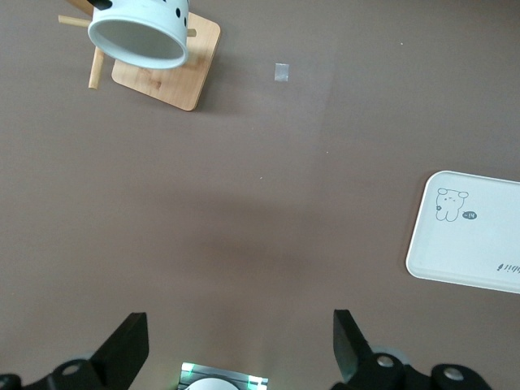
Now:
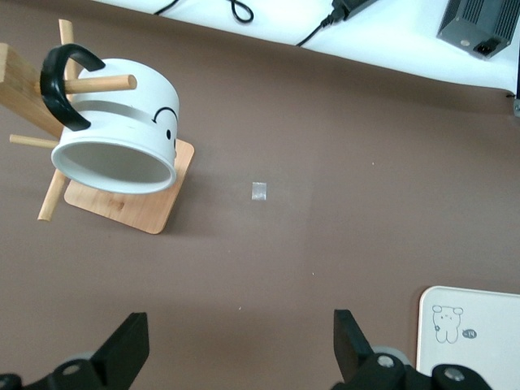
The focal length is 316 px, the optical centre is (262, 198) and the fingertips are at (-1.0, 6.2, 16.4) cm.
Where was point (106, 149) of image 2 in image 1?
[128, 27]
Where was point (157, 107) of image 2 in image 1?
out of view
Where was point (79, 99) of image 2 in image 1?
out of view
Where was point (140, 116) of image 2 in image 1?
out of view
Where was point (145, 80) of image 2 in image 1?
out of view
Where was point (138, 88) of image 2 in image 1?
out of view
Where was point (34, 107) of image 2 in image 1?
out of view
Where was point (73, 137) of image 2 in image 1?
[101, 15]
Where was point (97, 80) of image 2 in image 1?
out of view
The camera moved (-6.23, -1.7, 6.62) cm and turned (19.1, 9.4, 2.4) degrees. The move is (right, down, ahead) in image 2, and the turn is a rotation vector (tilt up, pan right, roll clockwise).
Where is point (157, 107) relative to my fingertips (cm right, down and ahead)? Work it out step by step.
In image 1: out of view, so can't triangulate
Estimated depth ~ 26.1 cm
Right of the camera = (x - centre x) * depth / focal length = (157 - 262) * 26.1 / 316 = -8.7 cm
Down from the camera = (y - centre y) * depth / focal length = (107 - 198) * 26.1 / 316 = -7.5 cm
From the fingertips = (right, down, depth) - fingertips = (-8.7, -7.5, 26.1) - (-1.0, 6.2, 16.4) = (-7.7, -13.7, 9.7) cm
If I closed now, would that point be between the fingertips? no
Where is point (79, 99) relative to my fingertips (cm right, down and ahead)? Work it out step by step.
In image 1: out of view, so can't triangulate
Estimated depth ~ 24.0 cm
Right of the camera ~ -14.1 cm
Down from the camera ~ -7.6 cm
From the fingertips = (right, down, depth) - fingertips = (-14.1, -7.6, 24.0) - (-1.0, 6.2, 16.4) = (-13.1, -13.8, 7.6) cm
If I closed now, would that point be between the fingertips? no
